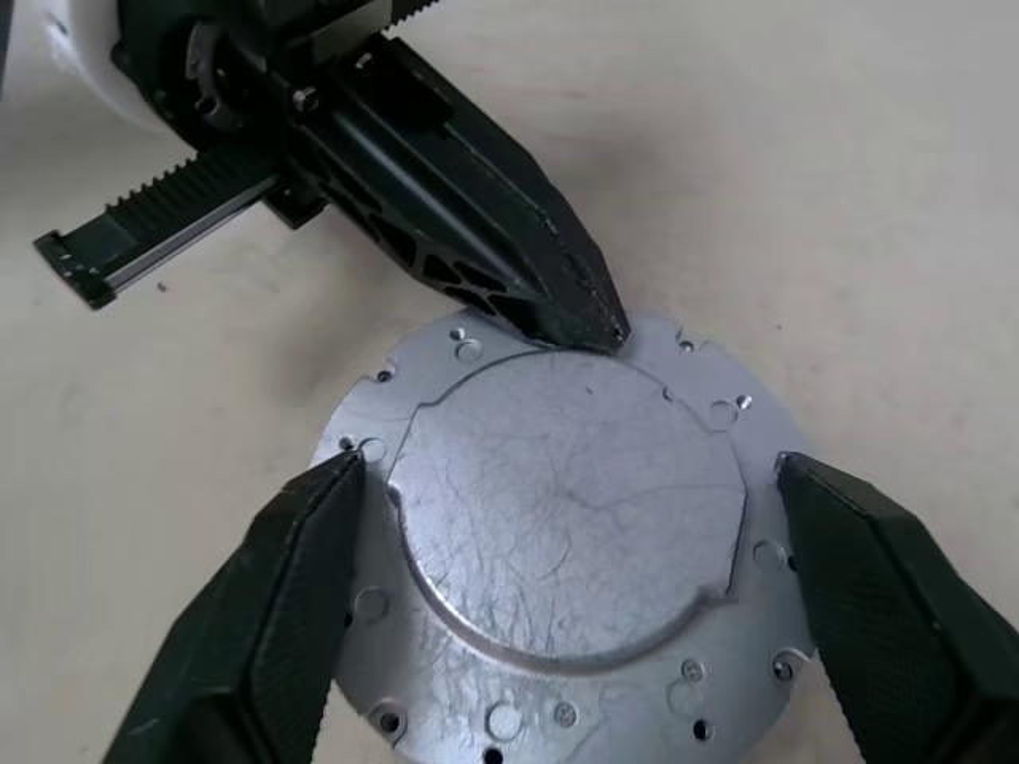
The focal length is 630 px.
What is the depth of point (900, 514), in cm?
7.8
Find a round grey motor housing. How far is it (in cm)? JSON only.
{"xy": [578, 588], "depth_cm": 8.9}
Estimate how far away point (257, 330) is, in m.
0.17
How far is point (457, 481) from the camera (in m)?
0.10
